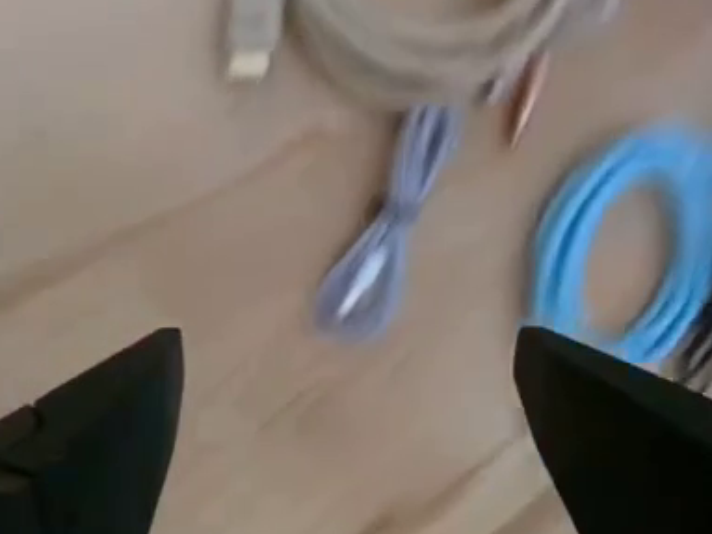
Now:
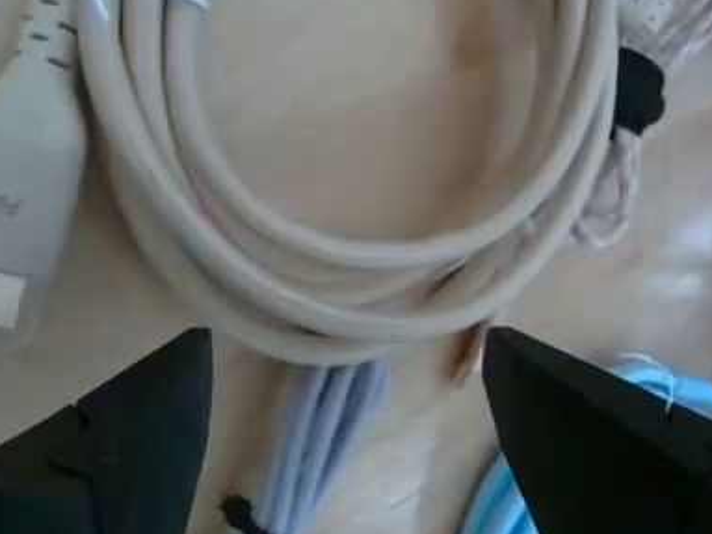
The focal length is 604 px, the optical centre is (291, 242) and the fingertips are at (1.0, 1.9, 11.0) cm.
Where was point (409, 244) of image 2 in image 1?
[456, 24]
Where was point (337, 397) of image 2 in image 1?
[429, 120]
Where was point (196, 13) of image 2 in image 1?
out of view
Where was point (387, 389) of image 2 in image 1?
[461, 127]
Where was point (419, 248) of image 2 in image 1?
[462, 25]
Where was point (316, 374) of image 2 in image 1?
[415, 110]
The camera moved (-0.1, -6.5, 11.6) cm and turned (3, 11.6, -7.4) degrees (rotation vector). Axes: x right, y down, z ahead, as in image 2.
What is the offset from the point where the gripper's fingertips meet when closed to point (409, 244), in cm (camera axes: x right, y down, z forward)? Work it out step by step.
In image 1: (456, 24)
Lens distortion: small
With the camera's turn undone = (456, 24) rotated by (-3, -11.6, 7.4) degrees = (352, 80)
Disparity in y = 80 - 244 = -164 px
Pixels from centre = 80 - 242 = -162 px
Depth = (focal length * move down - pixels from centre * move ahead) / disparity = (604 * (-6.5) - (-162) * 11.6) / (-164) = (-3926 - (-1879.2)) / (-164) = -2046.8 / (-164) = 12.5 cm
Right of the camera = (x - centre x) * depth / focal length = (409 - 291) * 12.5 / 604 = 2.4 cm
Down from the camera = (y - centre y) * depth / focal length = (244 - 242) * 12.5 / 604 = 0.0 cm
From the fingertips = (right, down, depth) - fingertips = (2.4, 0.0, 12.5) - (1.0, 1.9, 11.0) = (1.4, -1.9, 1.5) cm
Between the fingers? no
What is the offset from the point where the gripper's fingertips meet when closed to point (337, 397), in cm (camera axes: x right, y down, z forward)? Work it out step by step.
In image 1: (429, 120)
Lens distortion: small
With the camera's turn undone = (429, 120) rotated by (-3, -11.6, 7.4) degrees = (316, 166)
Disparity in y = 166 - 397 = -231 px
Pixels from centre = 166 - 242 = -76 px
Depth = (focal length * move down - pixels from centre * move ahead) / disparity = (604 * (-6.5) - (-76) * 11.6) / (-231) = (-3926 - (-881.6)) / (-231) = -3044.4 / (-231) = 13.2 cm
Right of the camera = (x - centre x) * depth / focal length = (337 - 291) * 13.2 / 604 = 1.0 cm
Down from the camera = (y - centre y) * depth / focal length = (397 - 242) * 13.2 / 604 = 3.4 cm
From the fingertips = (right, down, depth) - fingertips = (1.0, 3.4, 13.2) - (1.0, 1.9, 11.0) = (0.0, 1.5, 2.2) cm
Between the fingers? no
